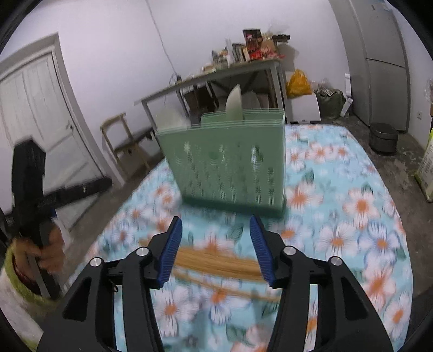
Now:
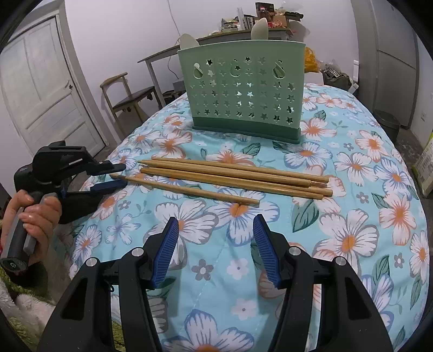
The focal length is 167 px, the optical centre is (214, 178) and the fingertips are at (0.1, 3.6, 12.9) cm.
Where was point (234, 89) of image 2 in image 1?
[214, 173]
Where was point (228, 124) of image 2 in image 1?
[214, 203]
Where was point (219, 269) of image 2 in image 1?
[202, 341]
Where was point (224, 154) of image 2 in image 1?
[209, 240]
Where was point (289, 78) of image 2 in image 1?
[268, 163]
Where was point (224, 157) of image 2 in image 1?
[208, 244]
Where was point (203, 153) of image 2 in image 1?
[191, 238]
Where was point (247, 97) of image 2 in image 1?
[228, 180]
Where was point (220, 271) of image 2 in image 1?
[203, 342]
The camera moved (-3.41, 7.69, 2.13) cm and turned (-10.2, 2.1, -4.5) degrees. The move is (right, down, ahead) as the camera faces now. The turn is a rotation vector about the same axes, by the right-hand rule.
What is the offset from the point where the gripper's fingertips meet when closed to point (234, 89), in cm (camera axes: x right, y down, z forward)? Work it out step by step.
Same point in image 1: (214, 173)
Lens distortion: too large to triangulate
Estimated depth ≈ 20.6 cm
Right of the camera ≈ 2.7 cm
Down from the camera ≈ -12.4 cm
Offset = (right, down, depth) − fingertips = (2.7, -12.4, 20.6) − (0.1, 3.6, 12.9) = (2.6, -16.0, 7.7) cm
Is that point where the fingertips would close? no
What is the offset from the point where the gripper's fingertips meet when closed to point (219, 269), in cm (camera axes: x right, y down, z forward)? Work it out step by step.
Same point in image 1: (202, 341)
Lens distortion: too large to triangulate
Estimated depth ≈ 11.9 cm
Right of the camera ≈ 0.4 cm
Down from the camera ≈ 7.3 cm
Offset = (right, down, depth) − fingertips = (0.4, 7.3, 11.9) − (0.1, 3.6, 12.9) = (0.3, 3.7, -1.0) cm
Is that point where the fingertips would close? no
